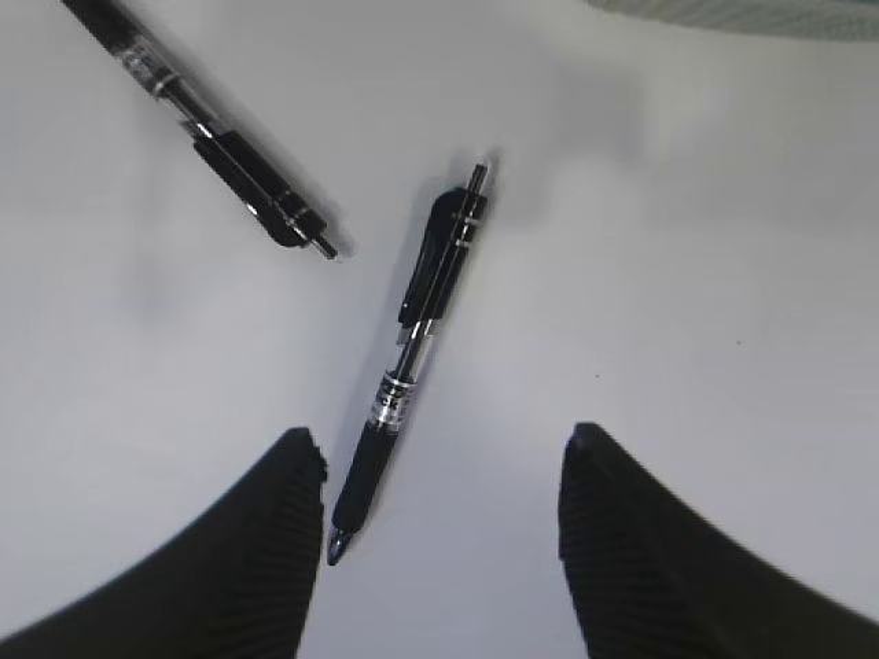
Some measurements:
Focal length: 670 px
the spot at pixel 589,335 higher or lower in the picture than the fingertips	higher
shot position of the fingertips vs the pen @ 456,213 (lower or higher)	lower
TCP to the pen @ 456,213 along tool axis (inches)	4.1
